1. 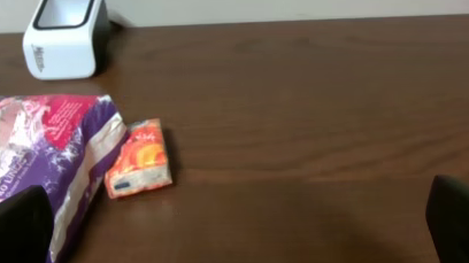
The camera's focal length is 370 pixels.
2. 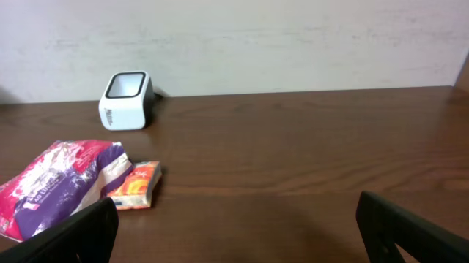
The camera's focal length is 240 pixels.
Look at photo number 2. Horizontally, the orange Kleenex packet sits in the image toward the left.
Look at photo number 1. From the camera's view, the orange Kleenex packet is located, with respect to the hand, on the left.
